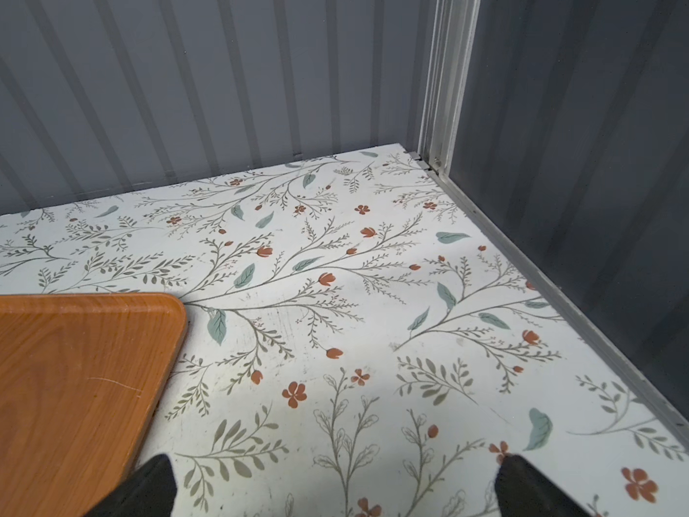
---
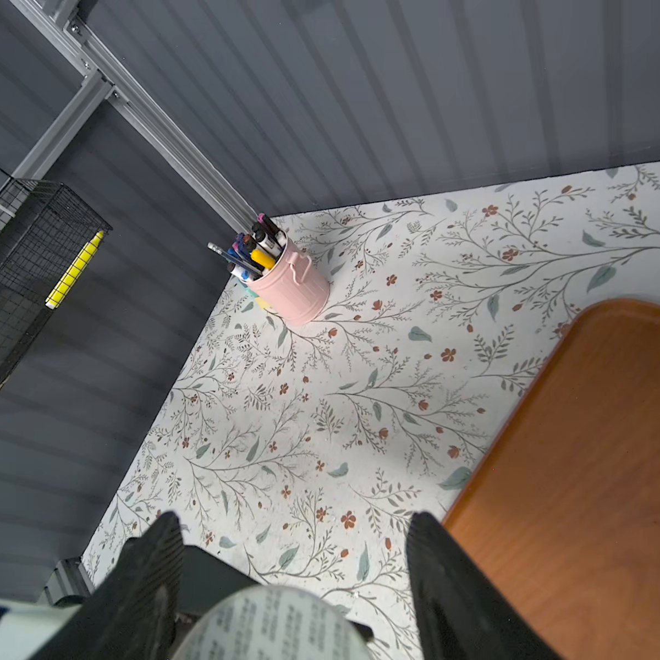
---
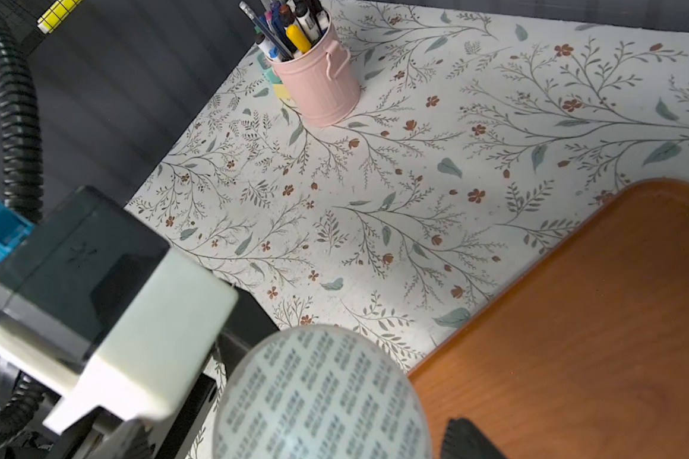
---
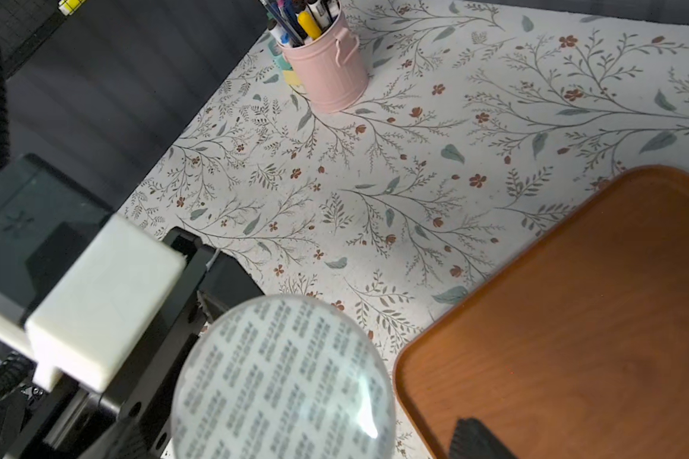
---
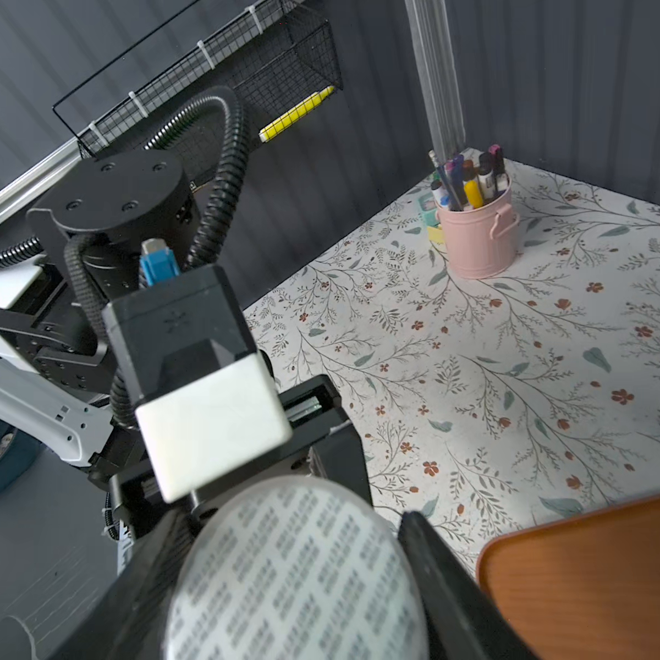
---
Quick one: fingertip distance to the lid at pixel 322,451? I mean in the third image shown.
0.7 centimeters

